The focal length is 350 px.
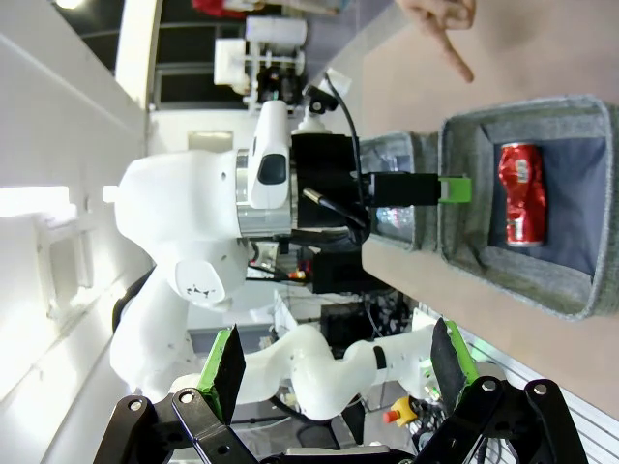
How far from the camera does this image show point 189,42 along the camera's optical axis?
5.108 m

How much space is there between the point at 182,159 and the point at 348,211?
0.160m

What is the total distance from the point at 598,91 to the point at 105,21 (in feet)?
22.023

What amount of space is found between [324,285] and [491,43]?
5.439 ft

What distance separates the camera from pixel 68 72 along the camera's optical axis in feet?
7.269

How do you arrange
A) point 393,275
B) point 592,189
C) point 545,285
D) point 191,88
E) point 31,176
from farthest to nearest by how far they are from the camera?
point 191,88 → point 31,176 → point 393,275 → point 545,285 → point 592,189

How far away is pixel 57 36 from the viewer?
1.875 m

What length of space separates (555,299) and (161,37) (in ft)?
21.253

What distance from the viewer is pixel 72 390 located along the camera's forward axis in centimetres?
219.4

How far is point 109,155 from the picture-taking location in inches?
137.67

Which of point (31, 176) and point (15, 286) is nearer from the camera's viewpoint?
point (15, 286)

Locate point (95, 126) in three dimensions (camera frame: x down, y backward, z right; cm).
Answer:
(-114.3, -302.0, -214.0)

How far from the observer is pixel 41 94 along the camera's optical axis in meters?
1.881

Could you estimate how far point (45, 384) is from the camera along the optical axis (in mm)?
1826

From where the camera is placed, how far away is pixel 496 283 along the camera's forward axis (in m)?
0.425

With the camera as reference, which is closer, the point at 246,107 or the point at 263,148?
the point at 263,148

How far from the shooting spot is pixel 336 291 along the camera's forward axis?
2000 mm

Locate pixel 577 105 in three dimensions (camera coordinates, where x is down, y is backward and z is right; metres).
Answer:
(-0.132, -0.260, 0.268)

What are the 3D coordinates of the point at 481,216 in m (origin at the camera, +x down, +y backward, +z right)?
(-0.036, -0.499, 0.265)

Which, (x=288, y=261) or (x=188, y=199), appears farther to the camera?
(x=288, y=261)

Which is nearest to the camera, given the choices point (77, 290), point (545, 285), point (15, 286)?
point (545, 285)

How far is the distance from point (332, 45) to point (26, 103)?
9.672ft

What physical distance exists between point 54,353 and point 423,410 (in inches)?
97.80
